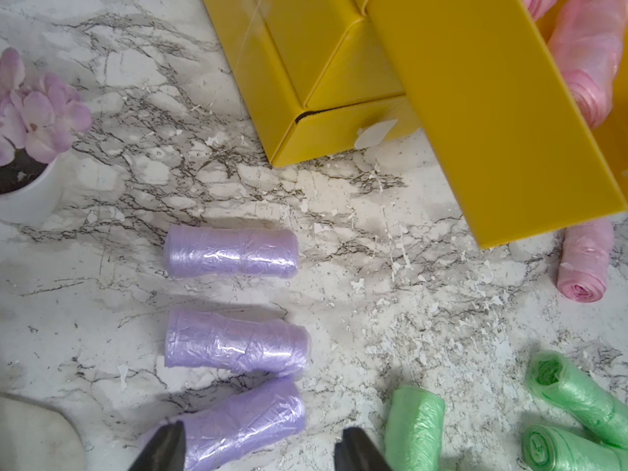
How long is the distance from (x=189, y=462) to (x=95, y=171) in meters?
0.207

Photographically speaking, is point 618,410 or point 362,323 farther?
point 618,410

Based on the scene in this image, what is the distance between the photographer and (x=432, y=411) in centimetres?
27.3

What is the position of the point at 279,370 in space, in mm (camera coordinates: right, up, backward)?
(-26, -88, -237)

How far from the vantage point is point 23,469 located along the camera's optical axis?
174 mm

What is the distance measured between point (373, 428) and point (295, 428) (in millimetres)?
82

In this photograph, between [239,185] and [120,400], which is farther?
[239,185]

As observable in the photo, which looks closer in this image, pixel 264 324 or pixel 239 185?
pixel 264 324

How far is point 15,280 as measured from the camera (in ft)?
0.666

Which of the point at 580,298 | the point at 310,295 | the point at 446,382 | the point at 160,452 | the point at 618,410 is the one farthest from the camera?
the point at 580,298

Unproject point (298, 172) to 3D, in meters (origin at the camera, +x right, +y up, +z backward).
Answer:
(-0.018, 0.055, -0.331)

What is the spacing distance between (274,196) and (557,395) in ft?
0.995

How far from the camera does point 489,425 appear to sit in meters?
0.330

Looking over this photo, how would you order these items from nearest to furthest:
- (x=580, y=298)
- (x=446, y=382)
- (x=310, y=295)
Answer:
(x=310, y=295)
(x=446, y=382)
(x=580, y=298)

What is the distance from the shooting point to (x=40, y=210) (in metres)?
0.208

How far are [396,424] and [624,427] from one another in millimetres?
227

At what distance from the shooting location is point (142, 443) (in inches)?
8.21

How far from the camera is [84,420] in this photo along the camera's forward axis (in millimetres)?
198

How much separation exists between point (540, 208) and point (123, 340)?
0.246 m

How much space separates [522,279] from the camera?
1.340ft

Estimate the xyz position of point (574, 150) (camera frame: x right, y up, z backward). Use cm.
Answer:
(9.1, 2.9, -14.3)

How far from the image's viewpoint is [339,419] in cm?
27.2

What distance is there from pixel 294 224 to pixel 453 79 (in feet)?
0.567
